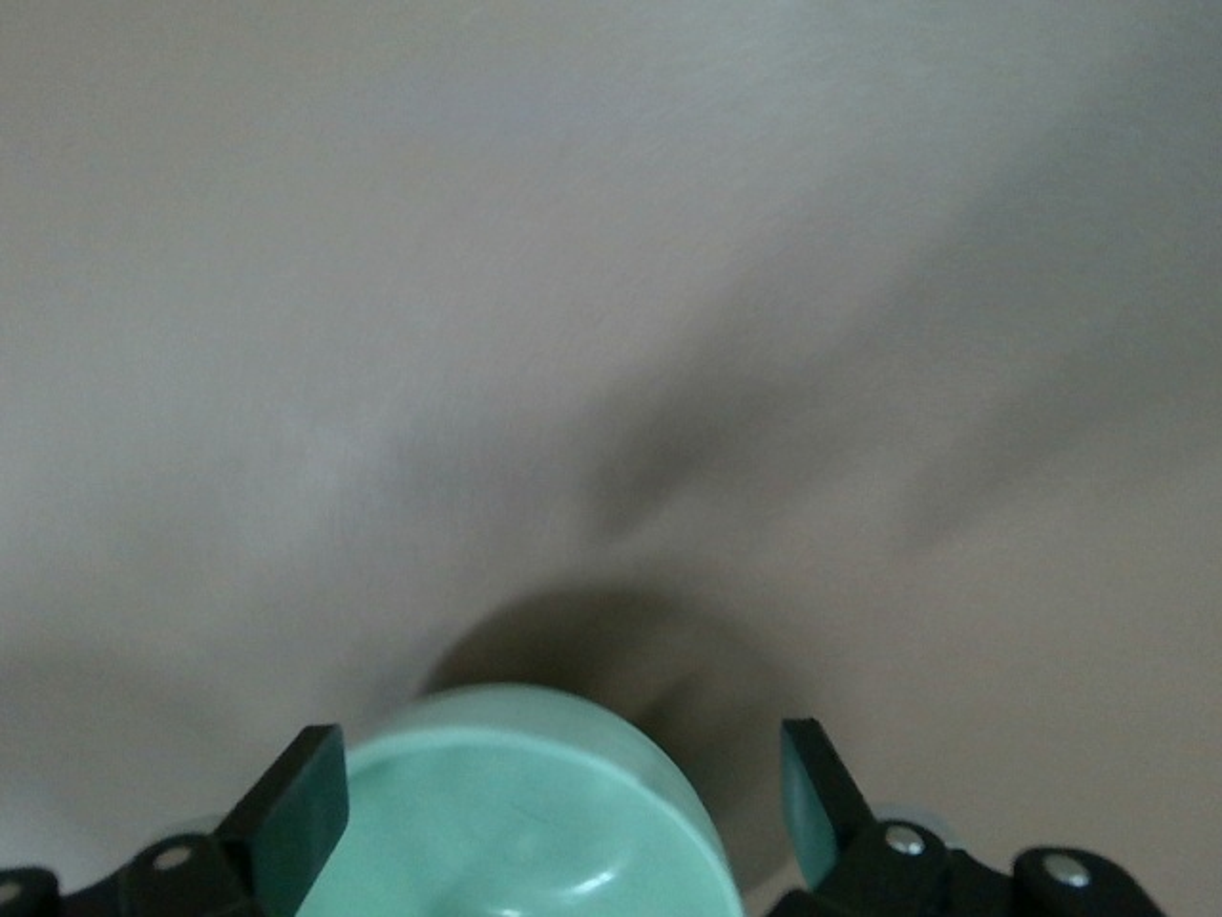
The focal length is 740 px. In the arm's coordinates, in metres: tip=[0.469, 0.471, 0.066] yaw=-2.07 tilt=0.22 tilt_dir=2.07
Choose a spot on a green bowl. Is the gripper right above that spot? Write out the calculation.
Green bowl: pixel (526, 824)
Where the gripper would land: (603, 594)
Error right in the image ≈ -0.023 m
Error up in the image ≈ -0.074 m
Image right, in the arm's axes = (cos(yaw), sin(yaw)) = (cos(-2.07), sin(-2.07)) = (-0.479, -0.878)
Image up, in the arm's axes = (-sin(yaw), cos(yaw)) = (0.878, -0.479)
Move = error right × image right + error up × image up = -0.023 × (-0.479, -0.878) + (-0.074) × (0.878, -0.479) = (-0.054, 0.056) m
Goal = tip + move = (0.469, 0.471) + (-0.054, 0.056) = (0.415, 0.527) m
Length of the move = √((-0.054)² + 0.056²) = 0.078 m
Lined up (within 0.02 m)? 0.078 ≥ 0.02, so no
